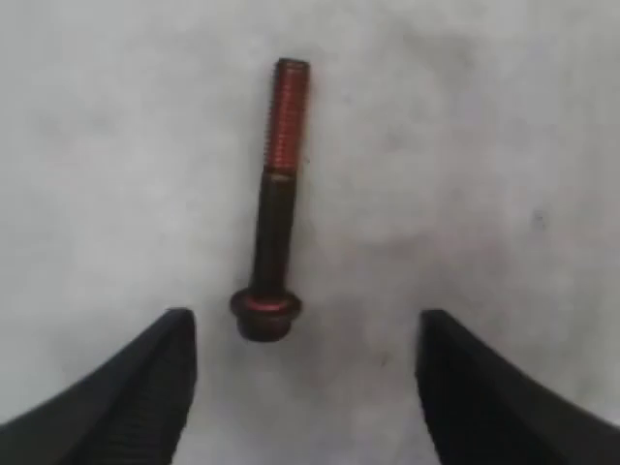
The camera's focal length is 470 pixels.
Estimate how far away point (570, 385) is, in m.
0.17
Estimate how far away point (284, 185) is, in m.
0.12
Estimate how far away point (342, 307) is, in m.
0.15
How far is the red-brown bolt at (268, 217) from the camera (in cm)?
12.8
